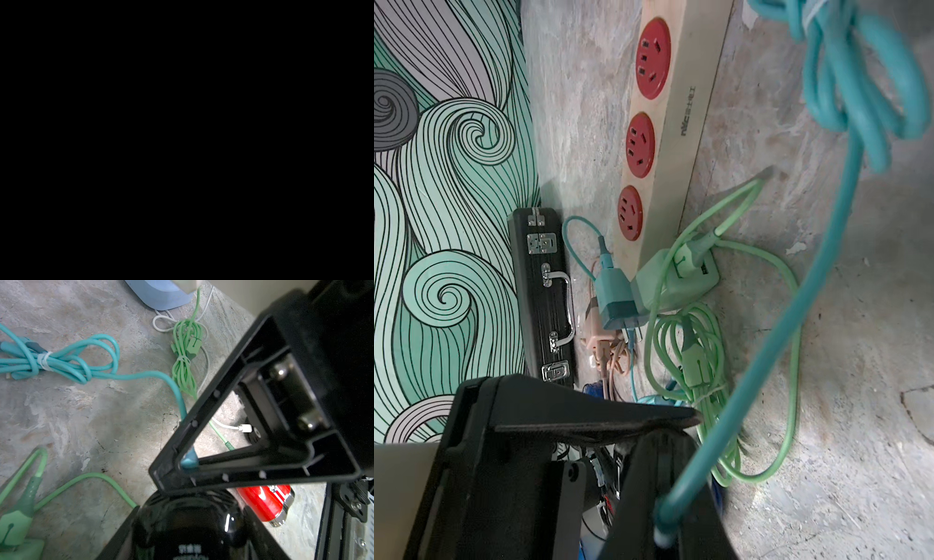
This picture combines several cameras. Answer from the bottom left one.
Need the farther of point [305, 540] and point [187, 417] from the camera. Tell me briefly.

Of point [305, 540] and point [187, 417], the more distant from the viewpoint is point [305, 540].

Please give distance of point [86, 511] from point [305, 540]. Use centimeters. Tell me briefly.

The segment joining point [86, 511] and point [305, 540] has a length of 26.5 cm.

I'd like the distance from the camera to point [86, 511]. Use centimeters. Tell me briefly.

Looking through the camera, point [86, 511] is about 13.4 cm away.

